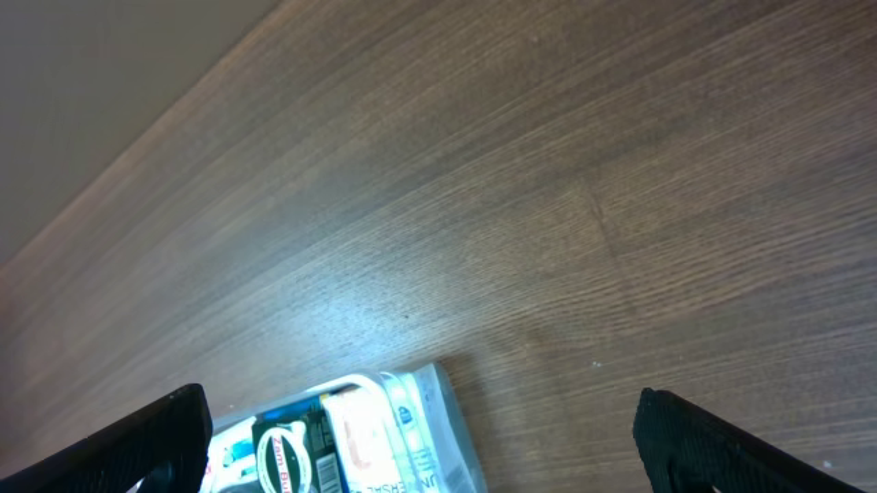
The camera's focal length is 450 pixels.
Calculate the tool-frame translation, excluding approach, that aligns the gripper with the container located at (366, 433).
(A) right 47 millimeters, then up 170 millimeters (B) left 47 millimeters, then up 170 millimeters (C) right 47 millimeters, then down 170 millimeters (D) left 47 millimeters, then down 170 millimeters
D
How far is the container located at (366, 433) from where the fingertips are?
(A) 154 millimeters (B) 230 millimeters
B
